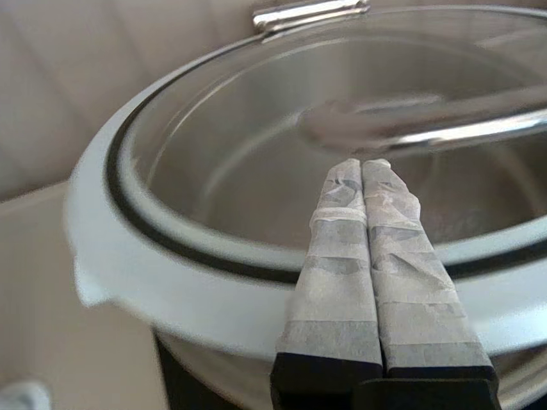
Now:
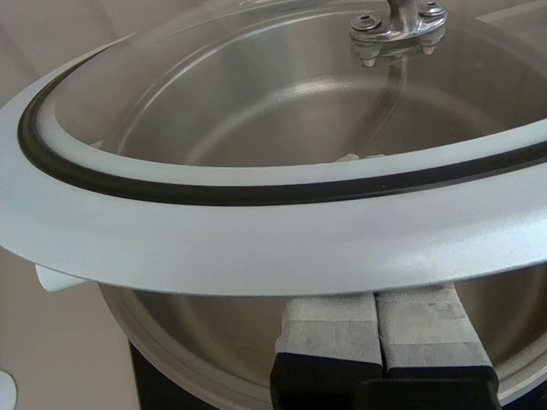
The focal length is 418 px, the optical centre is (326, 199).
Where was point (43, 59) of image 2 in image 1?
[77, 87]
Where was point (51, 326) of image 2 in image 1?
[83, 338]
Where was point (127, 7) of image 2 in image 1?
[156, 38]
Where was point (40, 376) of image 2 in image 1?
[73, 385]
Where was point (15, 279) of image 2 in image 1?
[48, 293]
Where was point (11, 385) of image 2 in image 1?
[46, 391]
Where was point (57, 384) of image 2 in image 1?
[90, 393]
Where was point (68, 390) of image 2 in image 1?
[100, 398]
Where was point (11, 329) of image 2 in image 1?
[45, 341]
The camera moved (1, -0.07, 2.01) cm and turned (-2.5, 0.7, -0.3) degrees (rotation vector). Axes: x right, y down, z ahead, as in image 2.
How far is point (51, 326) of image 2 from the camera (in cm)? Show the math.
Same point in image 1: (83, 338)
Lens distortion: small
With the camera's turn undone = (83, 338) rotated by (2.5, -0.7, 0.3) degrees = (79, 318)
Shift in x = 79 − 51 = 28 px
Pixels from centre = 79 − 326 = -247 px
Depth = (focal length × move right − pixels from centre × move ahead) / shift = (418 × 1 − (-247) × 2.01) / 28 = (418 − (-496.47)) / 28 = 914.47 / 28 = 32.7 cm
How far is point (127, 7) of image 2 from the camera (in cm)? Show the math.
Same point in image 1: (156, 38)
Lens distortion: small
With the camera's turn undone = (156, 38) rotated by (2.5, -0.7, 0.3) degrees = (148, 15)
Shift in x = 148 − 127 = 21 px
Pixels from centre = 148 − 326 = -178 px
Depth = (focal length × move right − pixels from centre × move ahead) / shift = (418 × 1 − (-178) × 2.01) / 21 = (418 − (-357.78)) / 21 = 775.78 / 21 = 36.9 cm
